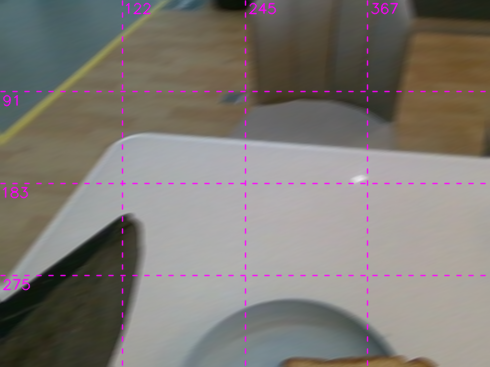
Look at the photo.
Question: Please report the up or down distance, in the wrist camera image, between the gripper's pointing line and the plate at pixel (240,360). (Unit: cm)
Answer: 33.3 down

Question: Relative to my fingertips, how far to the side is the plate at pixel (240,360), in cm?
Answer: 5.8 left

